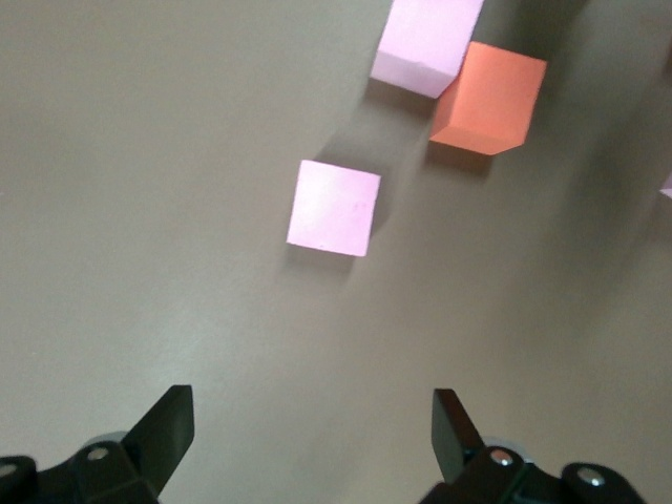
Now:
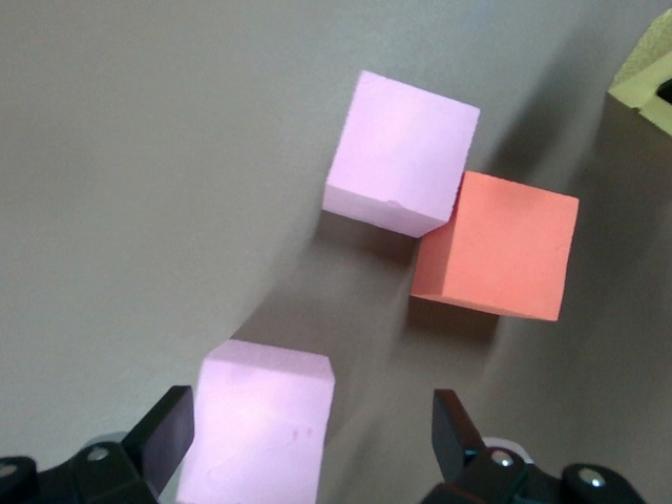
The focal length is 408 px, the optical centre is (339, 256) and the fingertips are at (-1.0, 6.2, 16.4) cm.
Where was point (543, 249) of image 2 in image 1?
[518, 96]
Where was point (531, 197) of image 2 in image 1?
[513, 60]
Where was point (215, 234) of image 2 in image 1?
[295, 94]
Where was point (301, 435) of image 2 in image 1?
[359, 207]
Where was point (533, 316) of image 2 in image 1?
[508, 142]
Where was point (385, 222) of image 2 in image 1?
[414, 84]
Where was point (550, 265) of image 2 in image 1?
[522, 107]
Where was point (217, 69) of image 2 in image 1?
out of view
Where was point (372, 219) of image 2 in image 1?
[404, 83]
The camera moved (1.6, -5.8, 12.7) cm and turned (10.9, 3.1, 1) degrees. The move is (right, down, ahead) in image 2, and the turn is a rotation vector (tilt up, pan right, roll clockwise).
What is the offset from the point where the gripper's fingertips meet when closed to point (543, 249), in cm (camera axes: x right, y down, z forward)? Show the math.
Same point in image 1: (518, 96)
Lens distortion: small
Without the rotation = (518, 96) rotated by (-10.9, -3.1, -1) degrees = (482, 180)
Shift in y = 180 − 249 = -69 px
Pixels from centre = 180 − 256 = -76 px
Depth = (focal length × move down − pixels from centre × move ahead) ÷ shift = (408 × (-5.8) − (-76) × 12.7) ÷ (-69) = (-2366.4 − (-965.2)) ÷ (-69) = -1401.2 ÷ (-69) = 20.3 cm
Right of the camera = (x − centre x) × depth ÷ focal length = (543 − 339) × 20.3 ÷ 408 = 10.2 cm
Down from the camera = (y − centre y) × depth ÷ focal length = (249 − 256) × 20.3 ÷ 408 = -0.3 cm
Offset = (right, down, depth) − fingertips = (10.2, -0.3, 20.3) − (-1.0, 6.2, 16.4) = (11.2, -6.5, 3.9) cm
Between the fingers? no
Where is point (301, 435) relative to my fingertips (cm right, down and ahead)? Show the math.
Same point in image 1: (359, 207)
Lens distortion: small
Without the rotation = (359, 207) rotated by (-10.9, -3.1, -1) degrees = (337, 285)
Shift in y = 285 − 435 = -150 px
Pixels from centre = 285 − 256 = 29 px
Depth = (focal length × move down − pixels from centre × move ahead) ÷ shift = (408 × (-5.8) − 29 × 12.7) ÷ (-150) = (-2366.4 − 368.3) ÷ (-150) = -2734.7 ÷ (-150) = 18.2 cm
Right of the camera = (x − centre x) × depth ÷ focal length = (301 − 339) × 18.2 ÷ 408 = -1.7 cm
Down from the camera = (y − centre y) × depth ÷ focal length = (435 − 256) × 18.2 ÷ 408 = 8.0 cm
Offset = (right, down, depth) − fingertips = (-1.7, 8.0, 18.2) − (-1.0, 6.2, 16.4) = (-0.7, 1.8, 1.8) cm
Between the fingers? no
